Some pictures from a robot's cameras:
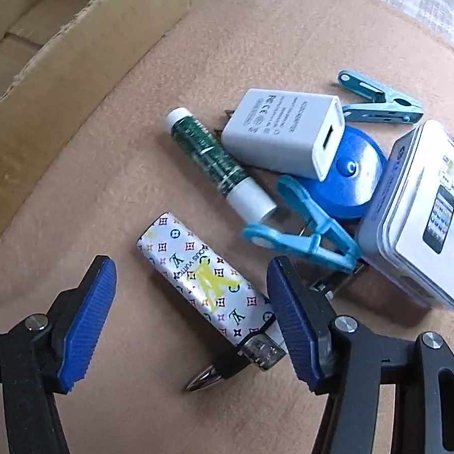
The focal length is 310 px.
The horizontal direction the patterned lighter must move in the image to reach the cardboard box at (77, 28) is left.
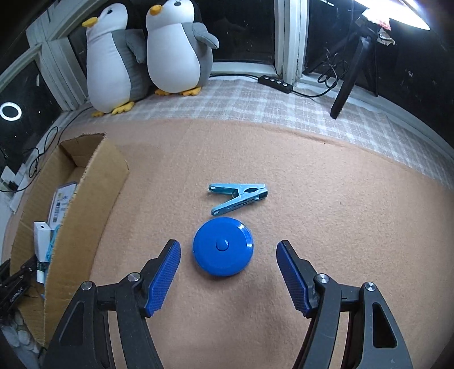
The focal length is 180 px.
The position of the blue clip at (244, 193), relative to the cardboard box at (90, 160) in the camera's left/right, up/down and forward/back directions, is 15.0cm to the right, 3.3cm down and 2.9cm forward.
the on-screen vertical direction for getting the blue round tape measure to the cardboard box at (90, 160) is up
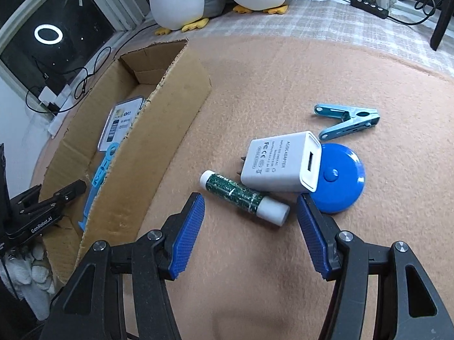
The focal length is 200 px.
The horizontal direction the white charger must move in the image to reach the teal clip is right.
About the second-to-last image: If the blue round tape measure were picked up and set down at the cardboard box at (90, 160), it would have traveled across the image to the left.
